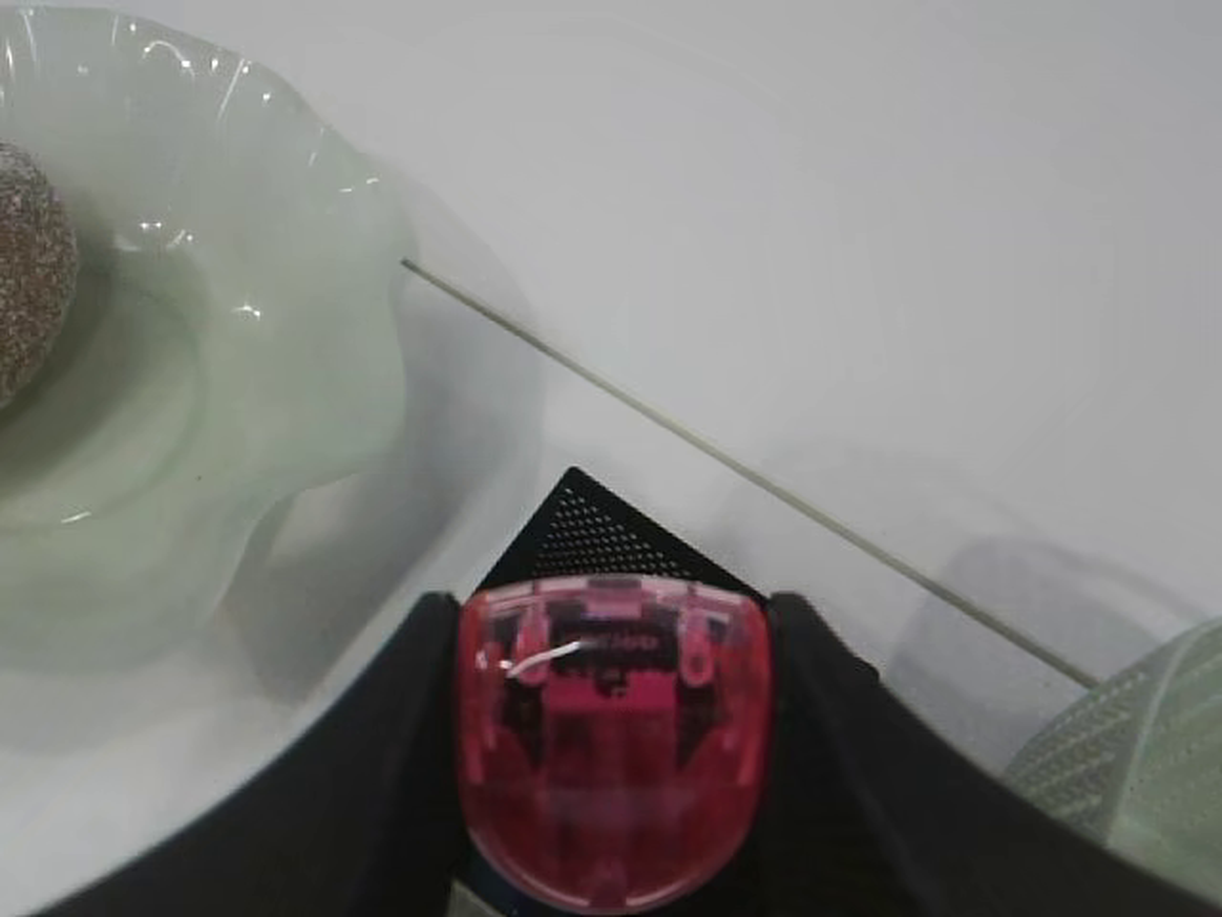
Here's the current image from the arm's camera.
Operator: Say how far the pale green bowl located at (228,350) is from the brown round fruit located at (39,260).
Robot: The pale green bowl located at (228,350) and the brown round fruit located at (39,260) are 6.0 centimetres apart.
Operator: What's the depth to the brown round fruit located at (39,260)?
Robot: In camera coordinates, the brown round fruit located at (39,260) has a depth of 25.6 centimetres.
